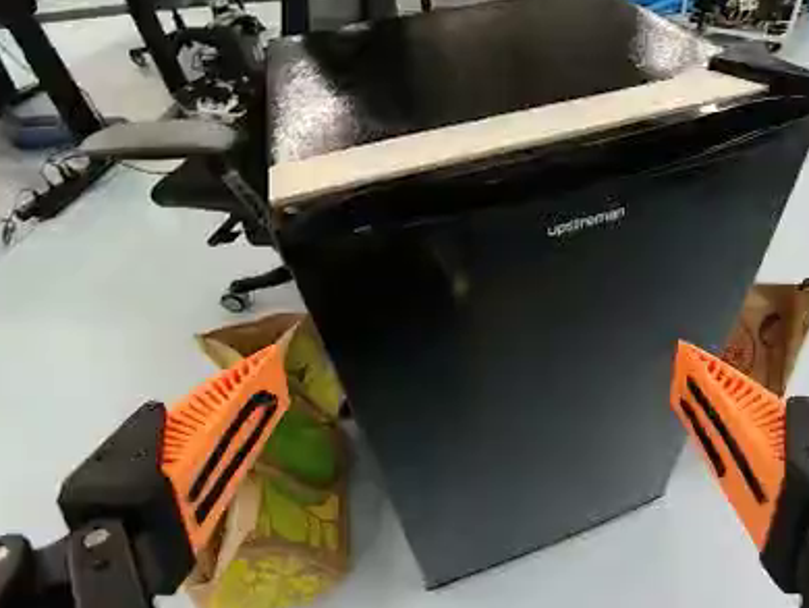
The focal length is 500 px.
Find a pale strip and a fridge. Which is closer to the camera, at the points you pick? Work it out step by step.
Pale strip: at (507, 135), depth ≈ 39.4 cm
Fridge: at (515, 355), depth ≈ 49.4 cm
Depths: 39.4 < 49.4
Closer to the camera: pale strip
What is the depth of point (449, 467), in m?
0.599
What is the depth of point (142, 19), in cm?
200.1
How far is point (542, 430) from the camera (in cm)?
60.9
